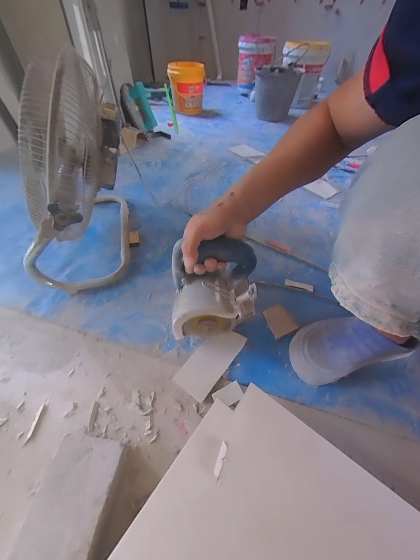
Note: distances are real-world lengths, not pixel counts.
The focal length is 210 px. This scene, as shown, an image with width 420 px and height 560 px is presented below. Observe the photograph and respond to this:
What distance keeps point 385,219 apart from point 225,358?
0.371 m

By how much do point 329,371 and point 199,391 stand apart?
24.2 centimetres

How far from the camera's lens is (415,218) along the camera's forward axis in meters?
0.129

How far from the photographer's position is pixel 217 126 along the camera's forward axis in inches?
53.33

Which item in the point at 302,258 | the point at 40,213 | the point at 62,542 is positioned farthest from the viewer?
the point at 302,258

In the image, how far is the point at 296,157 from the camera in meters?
0.320

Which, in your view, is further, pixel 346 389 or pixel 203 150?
pixel 203 150

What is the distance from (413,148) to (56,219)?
47.1cm

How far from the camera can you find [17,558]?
25.1cm

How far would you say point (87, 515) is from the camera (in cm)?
27.5

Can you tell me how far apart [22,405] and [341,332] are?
2.010ft

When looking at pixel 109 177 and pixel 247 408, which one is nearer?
pixel 247 408

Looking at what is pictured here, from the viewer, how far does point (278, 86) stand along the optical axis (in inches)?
52.74

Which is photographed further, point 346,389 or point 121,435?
point 346,389

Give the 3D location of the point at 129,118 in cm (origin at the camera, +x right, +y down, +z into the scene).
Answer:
(-40.6, -81.8, 108.3)

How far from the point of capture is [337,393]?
1.348 ft

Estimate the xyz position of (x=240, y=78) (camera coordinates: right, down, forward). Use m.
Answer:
(0.267, -1.770, 1.877)

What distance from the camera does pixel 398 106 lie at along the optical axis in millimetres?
188

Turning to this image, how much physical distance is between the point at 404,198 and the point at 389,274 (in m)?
0.048

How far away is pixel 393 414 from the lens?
38.9 centimetres

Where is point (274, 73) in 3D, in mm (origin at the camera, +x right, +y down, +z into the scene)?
(392, -1248, 1291)

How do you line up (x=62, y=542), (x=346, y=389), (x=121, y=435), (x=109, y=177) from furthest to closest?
(x=109, y=177), (x=346, y=389), (x=121, y=435), (x=62, y=542)

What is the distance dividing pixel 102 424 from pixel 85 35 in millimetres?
1319
